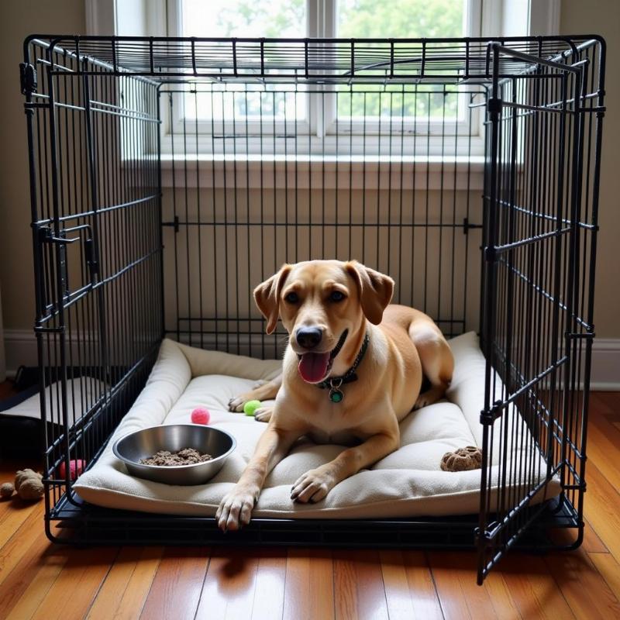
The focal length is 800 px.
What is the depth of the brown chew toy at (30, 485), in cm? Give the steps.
Edges: (28, 468), (28, 501)
True span ≈ 10.7 cm
Apparent span = 501 - 468 = 33 px
Distance = focal length · true span / apparent span = 800 · 10.7 / 33 = 259.4 cm
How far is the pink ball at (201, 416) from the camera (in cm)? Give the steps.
Edges: (190, 416), (210, 416)
True span ≈ 7.3 cm
Apparent span = 210 - 190 = 20 px
Distance = focal length · true span / apparent span = 800 · 7.3 / 20 = 292.0 cm
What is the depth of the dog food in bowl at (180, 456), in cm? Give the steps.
Edges: (139, 463), (211, 455)
True span ≈ 22.8 cm
Apparent span = √((211 - 139)² + (463 - 455)²) = 72 px
Distance = focal length · true span / apparent span = 800 · 22.8 / 72 = 253.3 cm
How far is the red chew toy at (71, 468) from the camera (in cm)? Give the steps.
Edges: (58, 468), (84, 468)
True span ≈ 8.4 cm
Apparent span = 84 - 58 = 26 px
Distance = focal length · true span / apparent span = 800 · 8.4 / 26 = 258.5 cm
